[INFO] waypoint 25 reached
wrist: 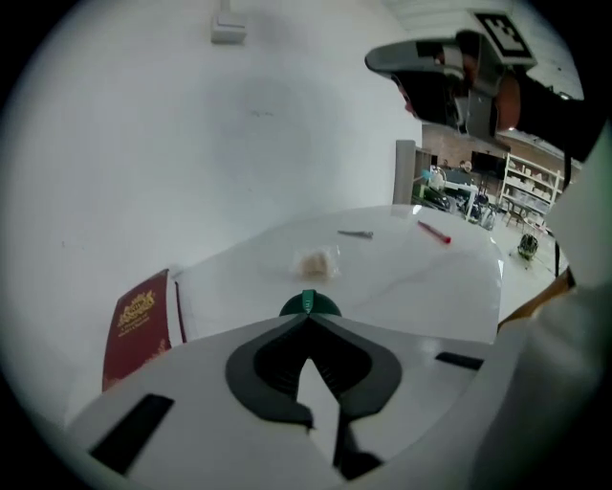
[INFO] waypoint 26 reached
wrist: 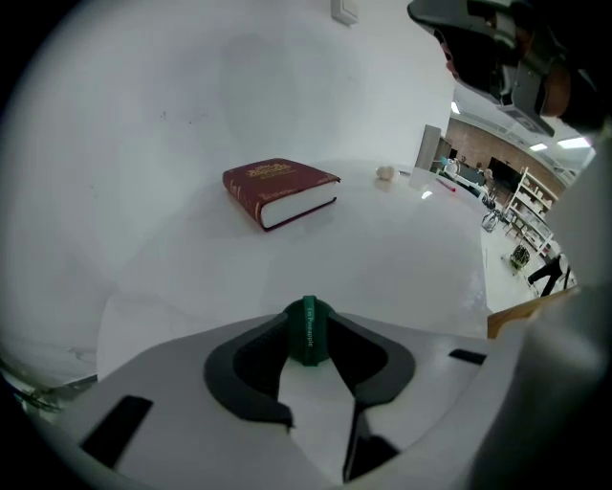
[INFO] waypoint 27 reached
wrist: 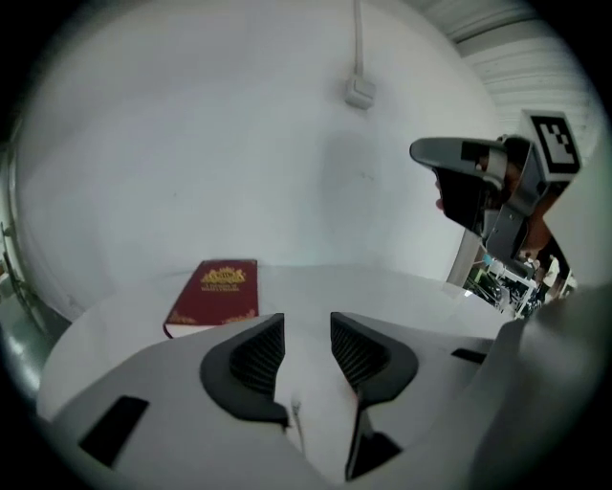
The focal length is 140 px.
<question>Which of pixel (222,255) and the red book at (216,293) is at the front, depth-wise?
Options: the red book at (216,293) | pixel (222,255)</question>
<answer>the red book at (216,293)</answer>
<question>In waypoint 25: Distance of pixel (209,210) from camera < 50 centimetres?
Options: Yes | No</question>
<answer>Yes</answer>
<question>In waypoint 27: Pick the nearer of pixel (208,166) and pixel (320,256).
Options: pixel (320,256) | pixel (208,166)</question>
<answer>pixel (208,166)</answer>
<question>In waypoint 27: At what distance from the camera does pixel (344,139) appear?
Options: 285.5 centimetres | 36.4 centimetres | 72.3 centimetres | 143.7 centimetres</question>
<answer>36.4 centimetres</answer>
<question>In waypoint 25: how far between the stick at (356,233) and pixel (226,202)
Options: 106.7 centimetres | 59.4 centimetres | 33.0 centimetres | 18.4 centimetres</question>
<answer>33.0 centimetres</answer>
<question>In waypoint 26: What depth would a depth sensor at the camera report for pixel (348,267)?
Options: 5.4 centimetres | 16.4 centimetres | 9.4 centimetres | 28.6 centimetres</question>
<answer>16.4 centimetres</answer>
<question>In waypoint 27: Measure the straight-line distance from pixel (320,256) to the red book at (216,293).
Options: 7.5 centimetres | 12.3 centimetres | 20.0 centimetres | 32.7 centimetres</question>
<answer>32.7 centimetres</answer>
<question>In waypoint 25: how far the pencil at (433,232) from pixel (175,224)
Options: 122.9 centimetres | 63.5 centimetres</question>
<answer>63.5 centimetres</answer>
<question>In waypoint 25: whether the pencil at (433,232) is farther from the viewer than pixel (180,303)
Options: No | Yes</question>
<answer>Yes</answer>
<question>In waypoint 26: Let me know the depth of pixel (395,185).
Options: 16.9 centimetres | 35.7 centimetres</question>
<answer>35.7 centimetres</answer>
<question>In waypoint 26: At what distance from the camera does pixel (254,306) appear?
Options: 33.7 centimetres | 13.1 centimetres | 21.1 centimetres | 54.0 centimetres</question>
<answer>13.1 centimetres</answer>
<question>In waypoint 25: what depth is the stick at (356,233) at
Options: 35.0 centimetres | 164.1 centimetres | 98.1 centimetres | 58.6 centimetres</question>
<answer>35.0 centimetres</answer>
